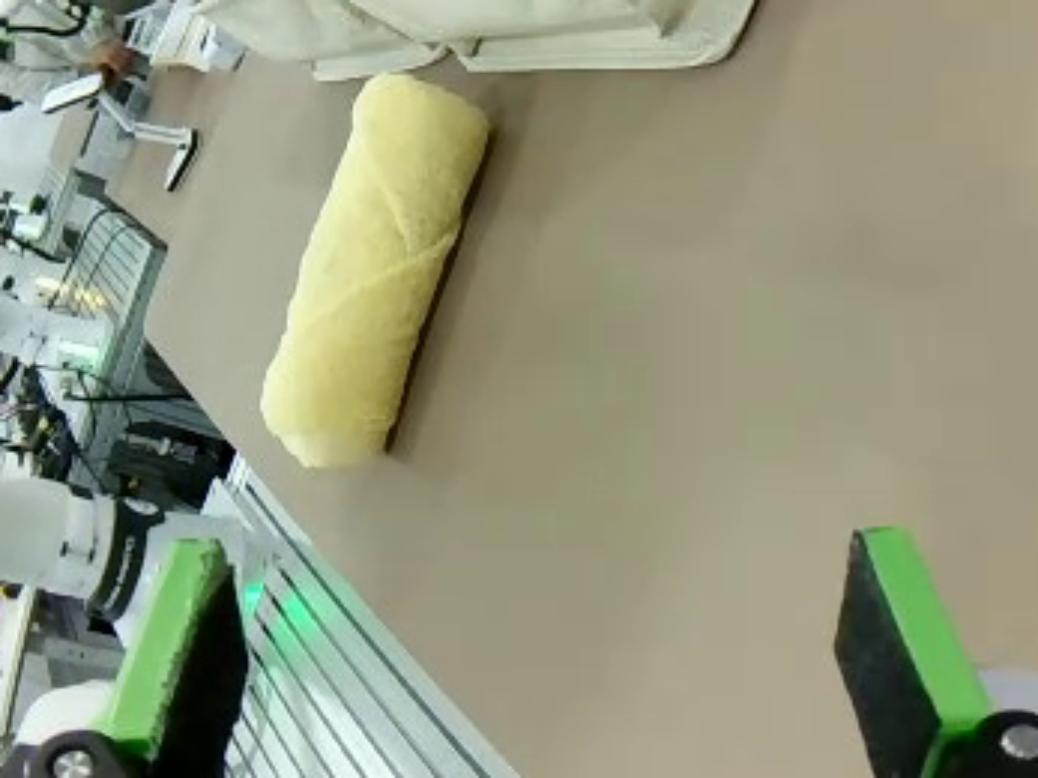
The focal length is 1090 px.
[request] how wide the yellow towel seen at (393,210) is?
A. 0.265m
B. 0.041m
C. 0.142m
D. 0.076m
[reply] D. 0.076m
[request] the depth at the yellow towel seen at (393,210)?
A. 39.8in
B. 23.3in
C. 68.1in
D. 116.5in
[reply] B. 23.3in
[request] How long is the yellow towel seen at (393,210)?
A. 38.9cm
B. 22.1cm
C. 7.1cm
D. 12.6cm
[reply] B. 22.1cm
